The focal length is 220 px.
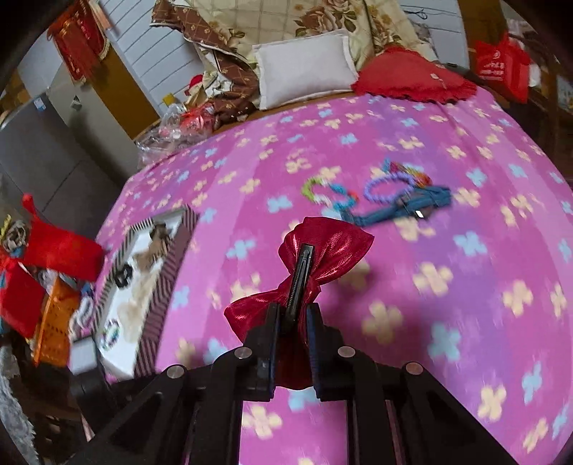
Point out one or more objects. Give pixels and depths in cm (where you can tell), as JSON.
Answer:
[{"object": "pink flowered blanket", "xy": [448, 322], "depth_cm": 16.8}, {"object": "striped-rim box", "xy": [172, 265], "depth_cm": 32.8}, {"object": "blue strap", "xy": [412, 207], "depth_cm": 24.0}, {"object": "shiny red bow hair clip", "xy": [322, 247]}]

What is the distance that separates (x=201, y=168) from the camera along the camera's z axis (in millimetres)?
545

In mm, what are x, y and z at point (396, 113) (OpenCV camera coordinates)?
(256, -331, 395)

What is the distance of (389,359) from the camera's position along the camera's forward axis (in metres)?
0.174

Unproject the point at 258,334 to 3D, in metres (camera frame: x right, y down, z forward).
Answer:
(-0.013, 0.036, 0.093)

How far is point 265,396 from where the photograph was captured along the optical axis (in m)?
0.066

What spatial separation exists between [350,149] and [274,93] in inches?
23.04

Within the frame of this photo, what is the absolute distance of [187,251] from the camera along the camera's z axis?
0.362m

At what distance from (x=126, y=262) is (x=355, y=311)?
1.671ft

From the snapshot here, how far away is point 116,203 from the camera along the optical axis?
26.60 inches

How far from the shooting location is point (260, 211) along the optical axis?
0.348m

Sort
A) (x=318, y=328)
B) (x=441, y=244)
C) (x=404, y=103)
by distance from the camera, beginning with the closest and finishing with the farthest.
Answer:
(x=318, y=328)
(x=441, y=244)
(x=404, y=103)

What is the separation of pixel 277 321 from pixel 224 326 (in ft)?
0.593

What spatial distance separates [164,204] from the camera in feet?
1.691

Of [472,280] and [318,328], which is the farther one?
[472,280]

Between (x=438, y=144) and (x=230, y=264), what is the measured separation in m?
0.418

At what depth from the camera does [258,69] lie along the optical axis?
713 millimetres

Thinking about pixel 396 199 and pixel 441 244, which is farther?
pixel 396 199
